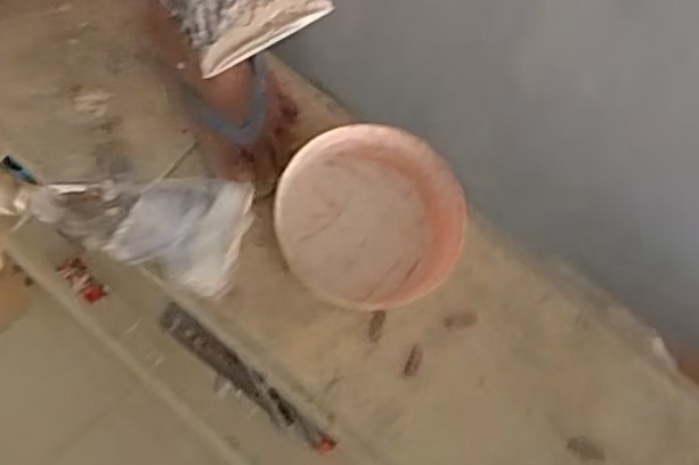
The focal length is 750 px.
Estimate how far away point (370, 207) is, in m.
0.694
